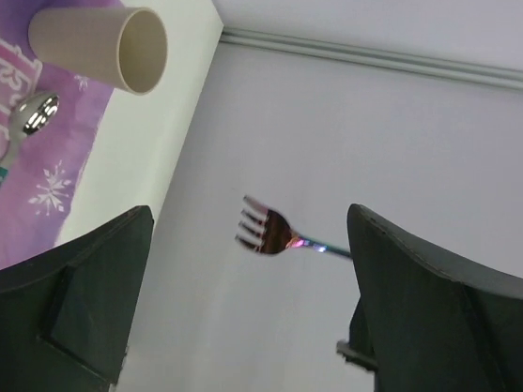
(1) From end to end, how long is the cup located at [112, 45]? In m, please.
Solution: 0.141 m
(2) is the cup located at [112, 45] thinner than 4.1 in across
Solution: Yes
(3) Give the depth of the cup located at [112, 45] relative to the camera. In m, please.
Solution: 0.337 m
